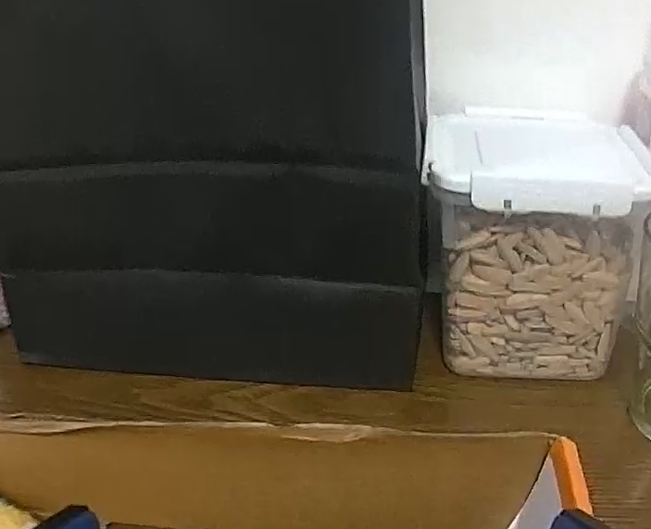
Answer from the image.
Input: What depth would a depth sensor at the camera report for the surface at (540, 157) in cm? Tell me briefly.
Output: Depth: 33.6 cm.
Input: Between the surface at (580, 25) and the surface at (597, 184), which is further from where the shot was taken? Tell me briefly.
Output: The surface at (580, 25) is further away.
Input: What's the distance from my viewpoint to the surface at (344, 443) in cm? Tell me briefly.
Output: Roughly 24.9 cm.
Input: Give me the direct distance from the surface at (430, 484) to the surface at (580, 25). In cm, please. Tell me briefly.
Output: Roughly 28.6 cm.
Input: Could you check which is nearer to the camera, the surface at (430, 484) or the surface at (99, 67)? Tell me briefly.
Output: The surface at (430, 484) is closer to the camera.
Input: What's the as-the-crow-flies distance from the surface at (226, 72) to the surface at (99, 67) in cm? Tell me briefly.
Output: Approximately 6.9 cm.
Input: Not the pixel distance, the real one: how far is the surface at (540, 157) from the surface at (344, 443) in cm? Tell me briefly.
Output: Approximately 18.0 cm.
